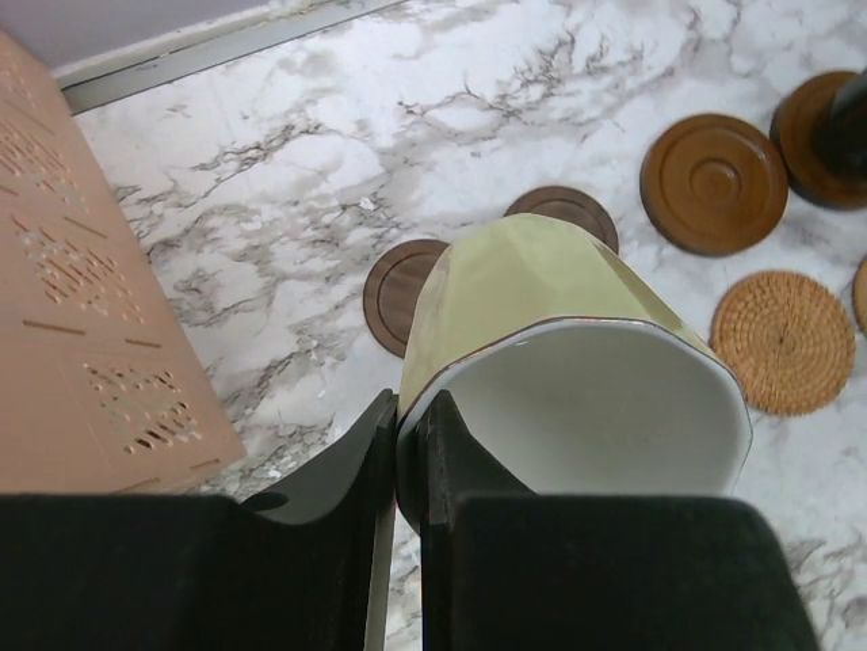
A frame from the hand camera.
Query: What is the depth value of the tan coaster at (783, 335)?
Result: About 38.8 centimeters
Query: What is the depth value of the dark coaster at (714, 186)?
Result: About 39.8 centimeters
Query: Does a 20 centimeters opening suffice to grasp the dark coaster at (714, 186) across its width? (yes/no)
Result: Yes
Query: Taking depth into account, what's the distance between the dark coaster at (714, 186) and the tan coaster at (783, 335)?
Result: About 12.2 centimeters
